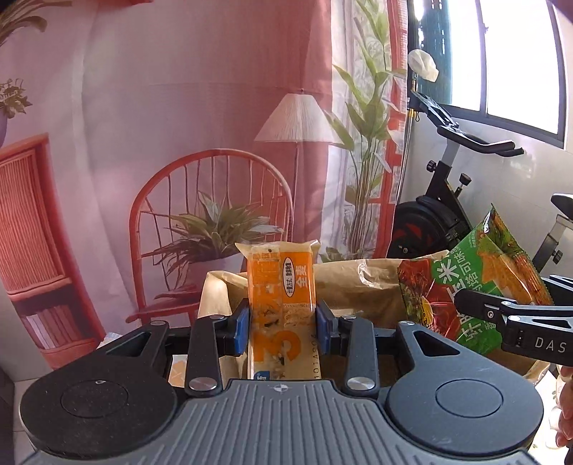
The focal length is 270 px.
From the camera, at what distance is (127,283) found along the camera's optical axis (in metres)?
0.514

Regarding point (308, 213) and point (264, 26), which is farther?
point (308, 213)

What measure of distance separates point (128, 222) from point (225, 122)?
28.0 centimetres

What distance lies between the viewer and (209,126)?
487 millimetres

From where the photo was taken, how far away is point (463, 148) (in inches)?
43.13

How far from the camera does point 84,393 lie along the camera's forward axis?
0.150 ft

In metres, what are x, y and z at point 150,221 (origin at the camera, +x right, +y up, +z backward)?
(-0.263, 0.042, -0.495)

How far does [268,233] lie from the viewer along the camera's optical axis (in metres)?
0.675

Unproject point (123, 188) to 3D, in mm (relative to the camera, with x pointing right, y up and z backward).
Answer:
(-297, 101, -438)

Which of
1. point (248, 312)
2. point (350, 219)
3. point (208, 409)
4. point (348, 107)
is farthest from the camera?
point (350, 219)

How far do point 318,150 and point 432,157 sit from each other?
37.50 inches

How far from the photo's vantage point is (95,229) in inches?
16.87

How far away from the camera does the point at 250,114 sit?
526 millimetres

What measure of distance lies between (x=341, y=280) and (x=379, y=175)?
677mm

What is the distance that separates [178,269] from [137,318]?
16.4cm

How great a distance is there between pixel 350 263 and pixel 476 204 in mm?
1231

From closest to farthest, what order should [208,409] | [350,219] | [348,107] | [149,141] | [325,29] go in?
[208,409]
[149,141]
[325,29]
[348,107]
[350,219]

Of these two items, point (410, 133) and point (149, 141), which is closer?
point (149, 141)

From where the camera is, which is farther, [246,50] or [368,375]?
[246,50]

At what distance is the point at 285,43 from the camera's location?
1.610 feet

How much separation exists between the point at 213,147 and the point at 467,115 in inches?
53.53

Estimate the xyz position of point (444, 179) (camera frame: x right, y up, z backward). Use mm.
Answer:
(704, 272, -983)

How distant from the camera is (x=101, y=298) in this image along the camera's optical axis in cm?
47.8
